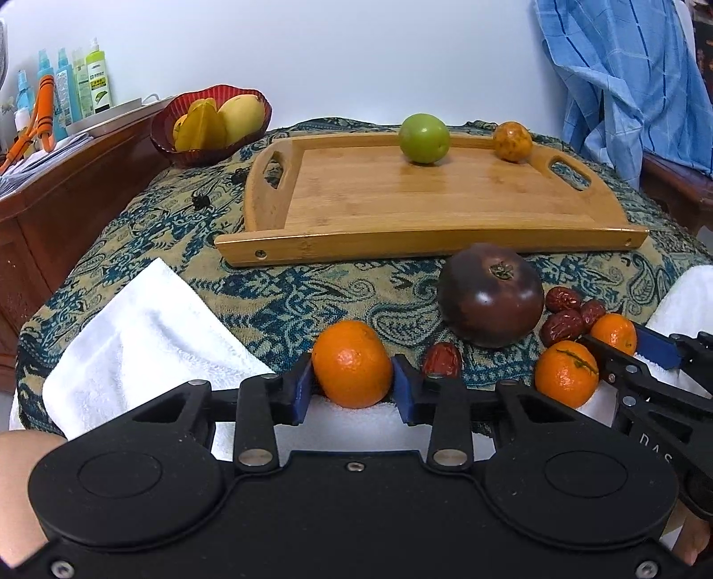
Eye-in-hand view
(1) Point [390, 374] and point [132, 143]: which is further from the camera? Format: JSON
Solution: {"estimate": "point [132, 143]"}
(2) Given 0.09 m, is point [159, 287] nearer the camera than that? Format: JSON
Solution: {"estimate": false}
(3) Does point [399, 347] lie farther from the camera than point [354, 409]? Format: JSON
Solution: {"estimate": true}
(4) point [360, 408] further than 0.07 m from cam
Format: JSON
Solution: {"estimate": true}
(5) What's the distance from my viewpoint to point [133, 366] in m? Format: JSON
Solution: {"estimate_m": 0.162}
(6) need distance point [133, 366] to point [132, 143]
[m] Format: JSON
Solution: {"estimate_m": 0.473}
